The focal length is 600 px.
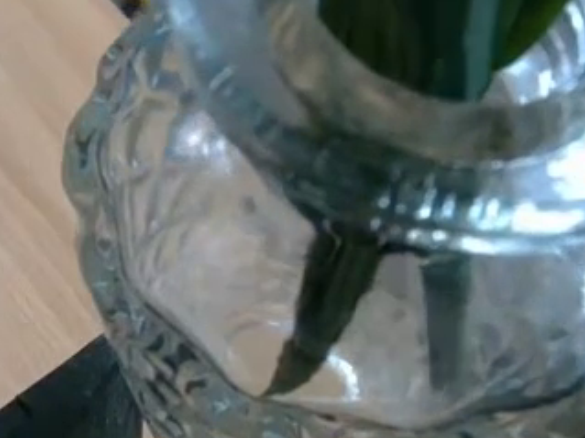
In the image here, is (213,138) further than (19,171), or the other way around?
(19,171)

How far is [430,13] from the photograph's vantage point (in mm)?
51

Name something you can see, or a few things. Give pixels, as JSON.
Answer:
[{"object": "patterned glass vase", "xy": [386, 352]}]

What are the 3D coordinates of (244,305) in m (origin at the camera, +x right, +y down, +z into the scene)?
(-0.005, 0.009, 0.063)

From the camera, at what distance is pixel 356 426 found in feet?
0.21

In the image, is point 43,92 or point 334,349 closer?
point 334,349

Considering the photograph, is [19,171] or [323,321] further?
[19,171]

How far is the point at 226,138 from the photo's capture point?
6.1 cm

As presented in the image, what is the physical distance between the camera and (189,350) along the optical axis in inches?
2.65

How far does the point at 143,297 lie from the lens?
6.8cm

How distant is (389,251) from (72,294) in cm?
21.3

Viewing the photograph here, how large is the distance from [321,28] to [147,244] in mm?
30

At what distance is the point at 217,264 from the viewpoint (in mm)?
64

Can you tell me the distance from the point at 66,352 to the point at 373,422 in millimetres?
197

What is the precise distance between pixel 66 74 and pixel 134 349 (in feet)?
0.88

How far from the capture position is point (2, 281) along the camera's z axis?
0.781 feet

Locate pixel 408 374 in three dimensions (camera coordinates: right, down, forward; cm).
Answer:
(1.2, 1.6, 6.1)

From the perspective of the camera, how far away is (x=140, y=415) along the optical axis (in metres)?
0.09
